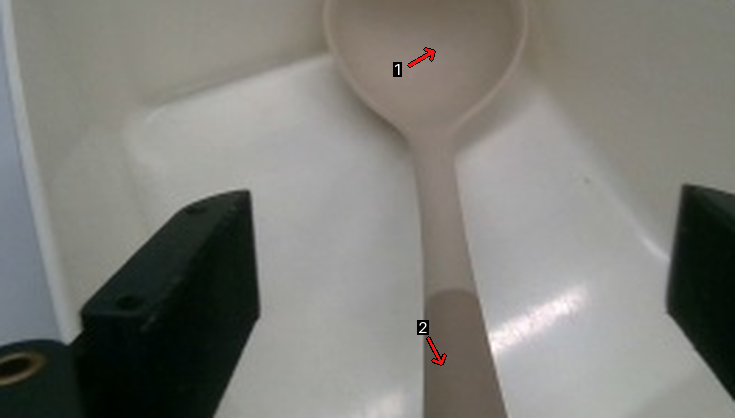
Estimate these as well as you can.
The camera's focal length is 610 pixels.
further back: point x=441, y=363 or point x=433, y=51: Point x=433, y=51.
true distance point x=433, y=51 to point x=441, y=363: 16.6 cm.
